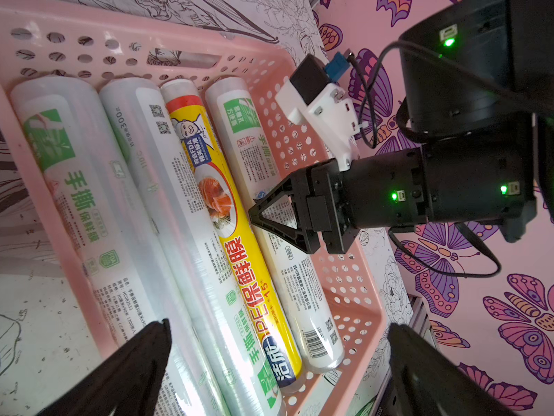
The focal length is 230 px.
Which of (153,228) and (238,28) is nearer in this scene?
(153,228)

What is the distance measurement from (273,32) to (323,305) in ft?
1.346

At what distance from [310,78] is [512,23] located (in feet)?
0.382

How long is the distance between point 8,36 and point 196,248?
6.04 inches

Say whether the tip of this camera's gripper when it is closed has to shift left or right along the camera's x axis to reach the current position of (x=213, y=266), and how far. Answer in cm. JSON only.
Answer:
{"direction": "left", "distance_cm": 5.4}

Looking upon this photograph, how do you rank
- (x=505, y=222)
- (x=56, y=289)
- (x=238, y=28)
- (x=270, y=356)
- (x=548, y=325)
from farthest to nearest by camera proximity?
1. (x=548, y=325)
2. (x=238, y=28)
3. (x=270, y=356)
4. (x=56, y=289)
5. (x=505, y=222)

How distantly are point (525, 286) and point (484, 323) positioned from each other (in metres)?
0.115

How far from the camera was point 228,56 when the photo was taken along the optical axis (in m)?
0.219

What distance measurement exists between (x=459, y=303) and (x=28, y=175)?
698 millimetres

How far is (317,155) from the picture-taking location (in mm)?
278

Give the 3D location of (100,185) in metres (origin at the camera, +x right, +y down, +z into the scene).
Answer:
(-0.119, -0.014, 0.158)

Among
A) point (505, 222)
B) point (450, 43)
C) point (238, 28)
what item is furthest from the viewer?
point (238, 28)

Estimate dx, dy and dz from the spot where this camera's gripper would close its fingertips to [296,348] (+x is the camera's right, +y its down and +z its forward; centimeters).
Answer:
(1.9, 8.5, 14.3)

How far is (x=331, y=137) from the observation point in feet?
0.610

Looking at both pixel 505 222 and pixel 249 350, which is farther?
pixel 249 350

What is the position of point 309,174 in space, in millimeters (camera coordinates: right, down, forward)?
(25, -24, 180)

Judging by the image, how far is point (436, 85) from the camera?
4.67 inches

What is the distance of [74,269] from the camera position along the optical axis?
0.385 ft

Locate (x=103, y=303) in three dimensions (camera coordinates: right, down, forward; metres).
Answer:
(-0.107, 0.055, 0.147)

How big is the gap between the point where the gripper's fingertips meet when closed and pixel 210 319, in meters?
0.106

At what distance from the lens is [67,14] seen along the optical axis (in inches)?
5.17

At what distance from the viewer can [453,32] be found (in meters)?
0.107

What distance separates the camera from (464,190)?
13.8cm

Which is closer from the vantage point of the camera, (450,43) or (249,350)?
(450,43)

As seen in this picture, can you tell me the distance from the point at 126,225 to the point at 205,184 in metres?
0.070

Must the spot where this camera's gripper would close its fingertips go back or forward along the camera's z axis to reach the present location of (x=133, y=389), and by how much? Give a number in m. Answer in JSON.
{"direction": "back", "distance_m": 0.019}

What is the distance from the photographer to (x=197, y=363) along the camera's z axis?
0.588 feet
